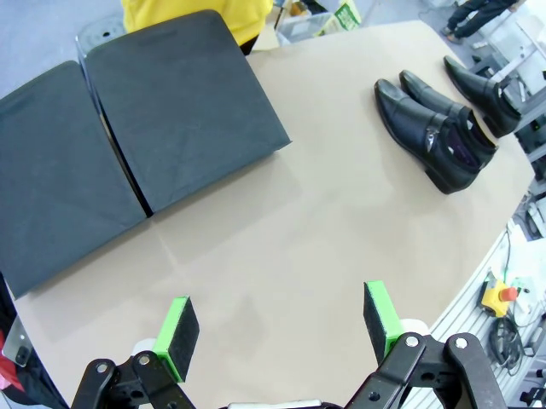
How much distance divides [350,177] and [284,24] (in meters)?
1.53

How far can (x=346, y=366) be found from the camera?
1.364ft

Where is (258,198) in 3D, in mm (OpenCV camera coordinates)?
(-23, -15, 461)

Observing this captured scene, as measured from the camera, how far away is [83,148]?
329mm

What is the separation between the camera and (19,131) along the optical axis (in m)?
0.29

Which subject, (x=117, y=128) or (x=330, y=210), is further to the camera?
(x=330, y=210)

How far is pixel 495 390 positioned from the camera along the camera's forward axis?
6.1cm

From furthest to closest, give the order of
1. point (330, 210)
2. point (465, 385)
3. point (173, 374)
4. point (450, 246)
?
point (450, 246) > point (330, 210) > point (173, 374) > point (465, 385)

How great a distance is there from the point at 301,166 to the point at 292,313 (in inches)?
9.02

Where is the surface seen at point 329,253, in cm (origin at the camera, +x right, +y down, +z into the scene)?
(8.5, 6.7, 46.3)

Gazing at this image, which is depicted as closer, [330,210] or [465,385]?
[465,385]

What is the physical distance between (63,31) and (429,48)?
194.1cm

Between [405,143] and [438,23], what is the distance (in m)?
2.90

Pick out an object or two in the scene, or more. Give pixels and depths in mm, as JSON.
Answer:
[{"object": "emergency stop button", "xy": [496, 296], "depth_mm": 619}]

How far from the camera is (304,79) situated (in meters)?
0.56

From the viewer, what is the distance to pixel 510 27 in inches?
82.80

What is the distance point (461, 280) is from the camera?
512 mm

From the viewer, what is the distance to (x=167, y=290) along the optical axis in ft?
1.28
